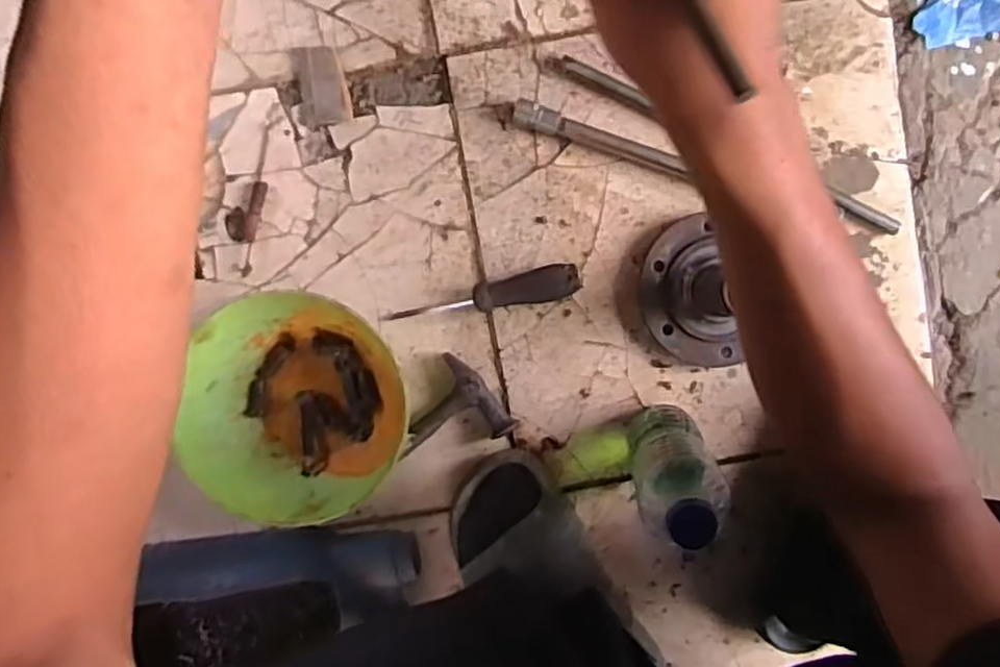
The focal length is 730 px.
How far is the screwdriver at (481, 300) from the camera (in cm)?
64.8
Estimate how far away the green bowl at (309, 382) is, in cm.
62.2
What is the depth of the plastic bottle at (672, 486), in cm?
57.5
